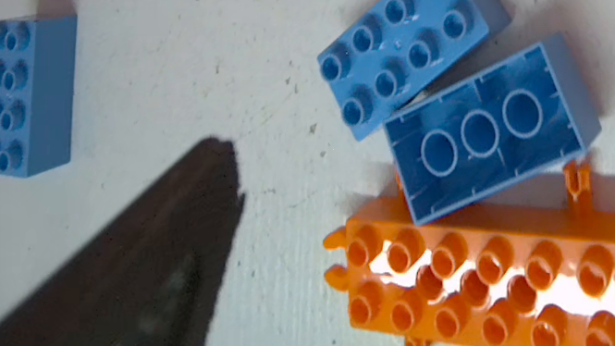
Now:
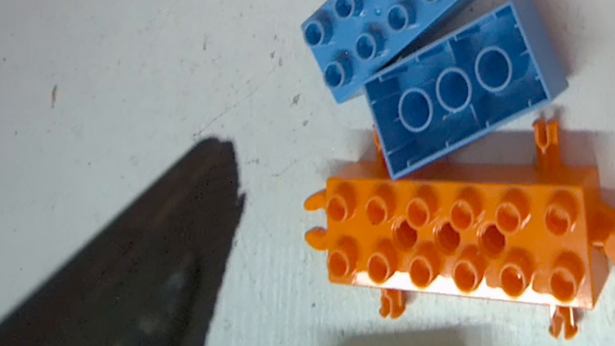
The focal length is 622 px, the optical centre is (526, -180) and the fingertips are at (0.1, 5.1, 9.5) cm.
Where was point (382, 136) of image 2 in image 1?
[404, 178]
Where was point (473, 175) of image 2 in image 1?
[501, 220]
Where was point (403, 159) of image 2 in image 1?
[427, 204]
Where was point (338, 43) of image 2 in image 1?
[357, 77]
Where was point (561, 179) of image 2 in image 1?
[595, 231]
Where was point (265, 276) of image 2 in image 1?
[283, 310]
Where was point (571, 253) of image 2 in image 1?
[607, 313]
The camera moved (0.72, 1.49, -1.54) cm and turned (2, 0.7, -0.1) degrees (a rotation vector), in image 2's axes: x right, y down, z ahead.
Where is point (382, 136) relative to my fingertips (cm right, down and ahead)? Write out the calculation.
In image 1: (404, 178)
Lens distortion: small
With the camera's turn undone = (404, 178) rotated by (-2, -0.7, 0.1) degrees = (393, 208)
Disparity in y = 208 - 136 = 72 px
Pixels from centre = 208 - (-180) = 388 px
Depth = (focal length * move down - pixels from centre * move ahead) / disparity = (622 * 1.49 - 388 * (-1.54)) / 72 = (926.78 - (-597.52)) / 72 = 1524.3 / 72 = 21.2 cm
Right of the camera ≈ -4.9 cm
Down from the camera ≈ 10.0 cm
Offset = (right, down, depth) - fingertips = (-4.9, 10.0, 21.2) - (0.1, 5.1, 9.5) = (-5.0, 4.9, 11.7) cm
Between the fingers? no
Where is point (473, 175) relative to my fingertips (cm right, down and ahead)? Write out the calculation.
In image 1: (501, 220)
Lens distortion: small
With the camera's turn undone = (501, 220) rotated by (-2, -0.7, 0.1) degrees = (492, 252)
Disparity in y = 252 - 175 = 77 px
Pixels from centre = 252 - (-180) = 432 px
Depth = (focal length * move down - pixels from centre * move ahead) / disparity = (622 * 1.49 - 432 * (-1.54)) / 77 = (926.78 - (-665.28)) / 77 = 1592.06 / 77 = 20.7 cm
Right of the camera ≈ -1.7 cm
Down from the camera ≈ 11.1 cm
Offset = (right, down, depth) - fingertips = (-1.7, 11.1, 20.7) - (0.1, 5.1, 9.5) = (-1.8, 6.0, 11.2) cm
Between the fingers? no
